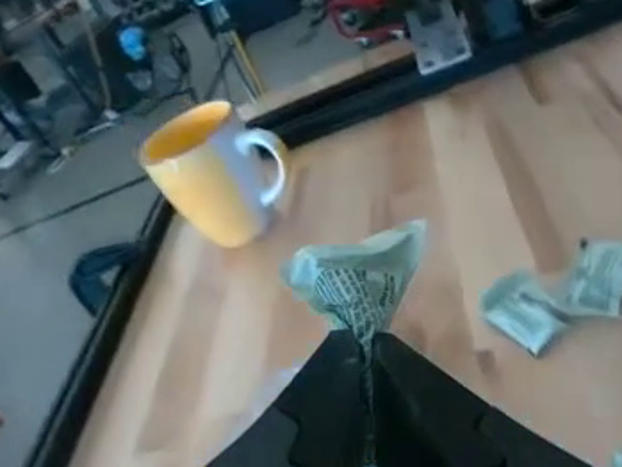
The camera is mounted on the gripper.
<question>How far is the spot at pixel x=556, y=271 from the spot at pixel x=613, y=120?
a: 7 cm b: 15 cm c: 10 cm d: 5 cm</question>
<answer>b: 15 cm</answer>
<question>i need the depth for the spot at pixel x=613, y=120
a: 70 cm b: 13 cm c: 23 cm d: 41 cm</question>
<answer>d: 41 cm</answer>
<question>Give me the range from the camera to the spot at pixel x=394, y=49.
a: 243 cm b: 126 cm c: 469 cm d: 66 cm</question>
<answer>d: 66 cm</answer>
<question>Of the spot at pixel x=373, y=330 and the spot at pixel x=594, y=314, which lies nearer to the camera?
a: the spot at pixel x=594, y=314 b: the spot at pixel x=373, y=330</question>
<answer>b: the spot at pixel x=373, y=330</answer>
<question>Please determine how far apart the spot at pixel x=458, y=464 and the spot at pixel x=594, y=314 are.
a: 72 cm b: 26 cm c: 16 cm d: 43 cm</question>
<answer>b: 26 cm</answer>
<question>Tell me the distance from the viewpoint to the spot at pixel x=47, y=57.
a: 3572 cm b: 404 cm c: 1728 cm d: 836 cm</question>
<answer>b: 404 cm</answer>
